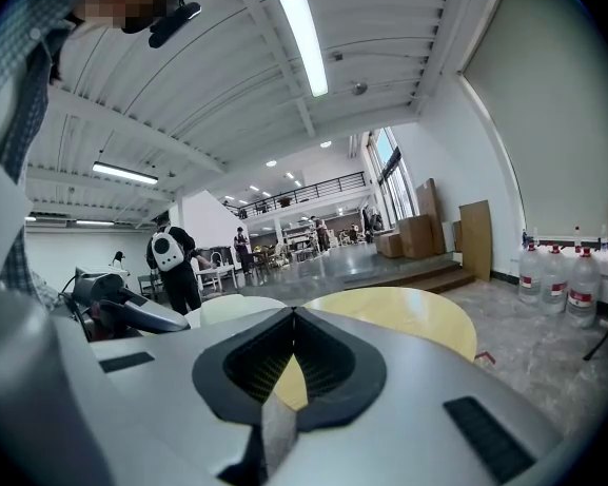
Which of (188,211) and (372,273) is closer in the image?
(372,273)

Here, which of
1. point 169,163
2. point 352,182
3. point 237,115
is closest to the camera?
point 237,115

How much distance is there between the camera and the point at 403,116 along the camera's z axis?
6.542 feet

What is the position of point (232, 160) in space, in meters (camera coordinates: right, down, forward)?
(-1.406, -1.616, 2.741)

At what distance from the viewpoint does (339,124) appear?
2.246m

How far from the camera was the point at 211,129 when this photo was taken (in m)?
1.764

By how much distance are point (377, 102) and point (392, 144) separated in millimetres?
2436

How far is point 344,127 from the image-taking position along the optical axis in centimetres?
224.1

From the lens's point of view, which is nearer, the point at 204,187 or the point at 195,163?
the point at 195,163

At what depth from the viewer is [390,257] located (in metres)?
3.010

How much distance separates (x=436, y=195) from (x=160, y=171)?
16.304 feet

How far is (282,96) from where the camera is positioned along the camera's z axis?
1552 millimetres

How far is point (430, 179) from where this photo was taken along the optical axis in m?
2.136

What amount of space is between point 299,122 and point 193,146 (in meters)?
1.768

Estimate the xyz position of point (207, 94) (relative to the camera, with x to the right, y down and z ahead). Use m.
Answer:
(-1.077, -1.668, 1.186)

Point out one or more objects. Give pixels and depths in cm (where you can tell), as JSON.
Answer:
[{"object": "plate", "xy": [237, 307]}, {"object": "table", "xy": [406, 317], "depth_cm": 39.9}]

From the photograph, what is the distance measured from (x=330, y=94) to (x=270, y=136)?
1.181 meters

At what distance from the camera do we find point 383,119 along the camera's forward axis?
2.083 metres
